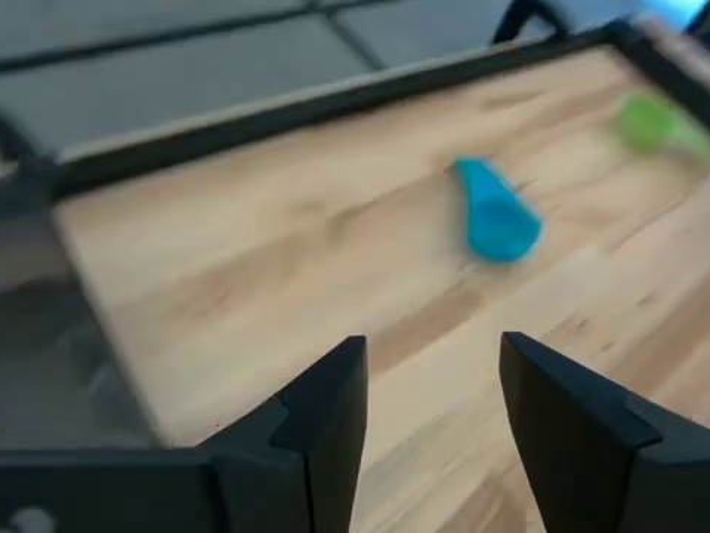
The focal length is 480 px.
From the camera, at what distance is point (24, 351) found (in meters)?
0.277

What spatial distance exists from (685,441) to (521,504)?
26.6 cm

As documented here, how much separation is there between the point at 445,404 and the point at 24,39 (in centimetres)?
175.1

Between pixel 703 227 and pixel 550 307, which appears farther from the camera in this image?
pixel 703 227

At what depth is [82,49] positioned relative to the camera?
151.9cm

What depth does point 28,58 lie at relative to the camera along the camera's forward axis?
144.9 centimetres

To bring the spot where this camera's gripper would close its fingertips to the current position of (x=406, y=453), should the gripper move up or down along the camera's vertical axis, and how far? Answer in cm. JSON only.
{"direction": "down", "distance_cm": 9.4}

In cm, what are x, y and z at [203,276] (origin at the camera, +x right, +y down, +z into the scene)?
(-10.3, 0.7, 33.6)

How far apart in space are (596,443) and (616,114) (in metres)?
0.647

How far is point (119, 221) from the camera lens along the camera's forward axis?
0.349 meters

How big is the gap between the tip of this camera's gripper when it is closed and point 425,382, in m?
0.221

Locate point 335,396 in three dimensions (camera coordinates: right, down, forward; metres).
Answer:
(-0.003, 0.020, 0.074)

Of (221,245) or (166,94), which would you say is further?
(166,94)

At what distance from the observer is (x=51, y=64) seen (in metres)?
1.455

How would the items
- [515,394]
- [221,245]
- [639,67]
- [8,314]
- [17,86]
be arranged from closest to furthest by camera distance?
[515,394]
[8,314]
[221,245]
[639,67]
[17,86]

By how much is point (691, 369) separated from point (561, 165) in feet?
0.784

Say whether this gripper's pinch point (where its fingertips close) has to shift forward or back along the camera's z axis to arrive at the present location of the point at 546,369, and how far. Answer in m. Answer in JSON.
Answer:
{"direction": "back", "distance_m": 0.027}

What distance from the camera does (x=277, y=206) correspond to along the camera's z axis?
386 millimetres

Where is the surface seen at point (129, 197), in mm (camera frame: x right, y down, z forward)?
(-165, -51, 363)

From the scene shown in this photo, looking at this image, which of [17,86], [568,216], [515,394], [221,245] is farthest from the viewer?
[17,86]

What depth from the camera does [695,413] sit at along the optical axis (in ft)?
1.138

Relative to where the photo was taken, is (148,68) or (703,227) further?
(148,68)

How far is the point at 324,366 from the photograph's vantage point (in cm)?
8.6

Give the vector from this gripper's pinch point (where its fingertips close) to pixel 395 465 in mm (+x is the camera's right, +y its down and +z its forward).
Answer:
(7, 99, 175)

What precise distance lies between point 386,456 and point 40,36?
1764mm

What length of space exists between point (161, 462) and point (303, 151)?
41.2 centimetres

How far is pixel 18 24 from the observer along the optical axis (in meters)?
1.527
